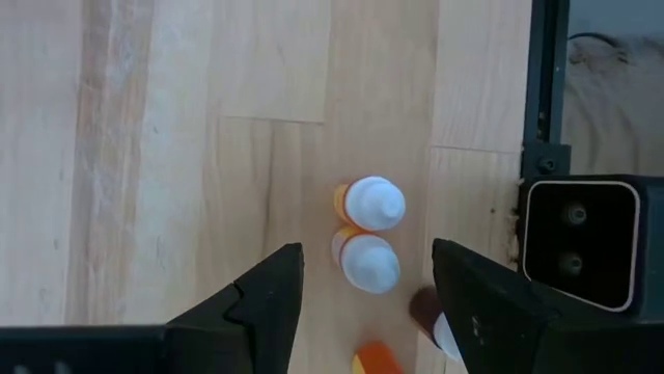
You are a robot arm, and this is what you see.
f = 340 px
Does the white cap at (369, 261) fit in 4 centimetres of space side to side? yes
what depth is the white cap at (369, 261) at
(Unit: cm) 10.0 centimetres
